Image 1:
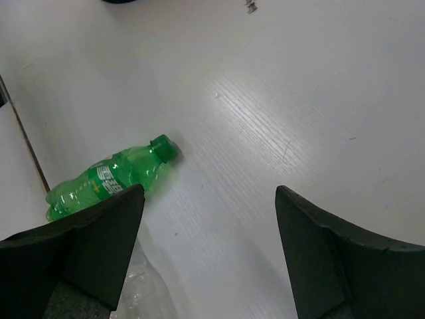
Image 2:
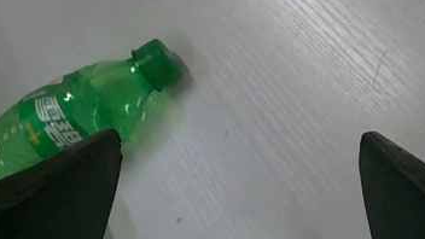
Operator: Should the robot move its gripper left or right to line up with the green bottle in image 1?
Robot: left
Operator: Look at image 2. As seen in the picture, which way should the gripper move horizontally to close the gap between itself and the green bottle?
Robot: left
